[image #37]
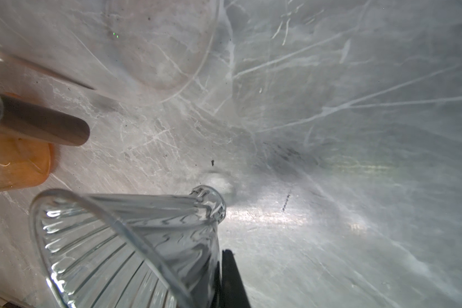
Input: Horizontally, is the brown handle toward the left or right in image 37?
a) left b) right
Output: a)
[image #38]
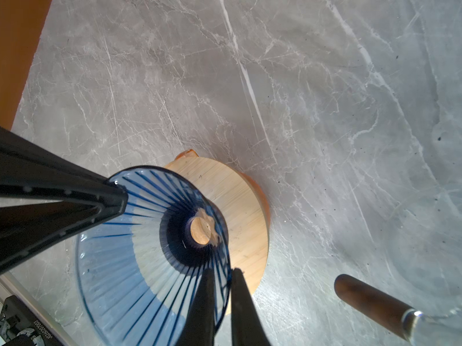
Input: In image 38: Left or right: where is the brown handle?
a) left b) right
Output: b)
